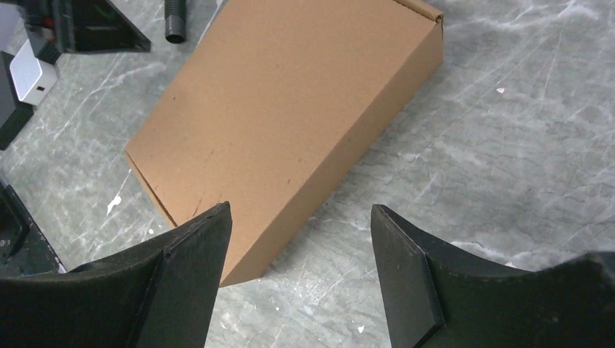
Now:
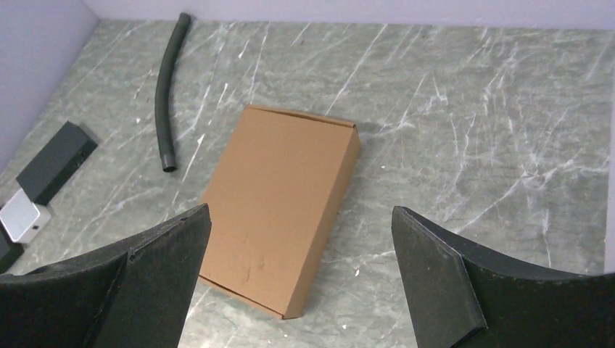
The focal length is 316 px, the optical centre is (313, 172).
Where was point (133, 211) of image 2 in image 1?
[132, 89]
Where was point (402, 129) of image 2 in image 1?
[567, 20]
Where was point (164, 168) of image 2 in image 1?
[168, 36]
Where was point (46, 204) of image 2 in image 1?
[54, 63]
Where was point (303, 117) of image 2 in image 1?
out of view
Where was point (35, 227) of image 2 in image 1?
[40, 88]
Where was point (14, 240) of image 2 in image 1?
[20, 99]
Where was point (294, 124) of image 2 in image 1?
out of view
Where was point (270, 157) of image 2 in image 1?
[299, 38]
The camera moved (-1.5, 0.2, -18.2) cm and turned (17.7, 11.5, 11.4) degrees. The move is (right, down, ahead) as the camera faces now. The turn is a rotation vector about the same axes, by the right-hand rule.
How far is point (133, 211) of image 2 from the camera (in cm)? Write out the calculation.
In image 1: (132, 89)
Lens distortion: small
With the camera's turn undone = (132, 89) rotated by (-17.7, -11.5, -11.4) degrees = (34, 232)
Parallax in x = 34 − 133 = -99 px
Pixels from centre = 34 − 313 = -279 px
Depth = (focal length × move right − pixels from centre × move ahead) / parallax = (316 × (-1.5) − (-279) × (-18.2)) / (-99) = (-474 − 5077.8) / (-99) = -5551.8 / (-99) = 56.1 cm
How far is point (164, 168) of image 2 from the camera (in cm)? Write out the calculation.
In image 1: (168, 36)
Lens distortion: small
With the camera's turn undone = (168, 36) rotated by (-17.7, -11.5, -11.4) degrees = (80, 170)
Parallax in x = 80 − 164 = -84 px
Pixels from centre = 80 − 313 = -233 px
Depth = (focal length × move right − pixels from centre × move ahead) / parallax = (316 × (-1.5) − (-233) × (-18.2)) / (-84) = (-474 − 4240.6) / (-84) = -4714.6 / (-84) = 56.1 cm
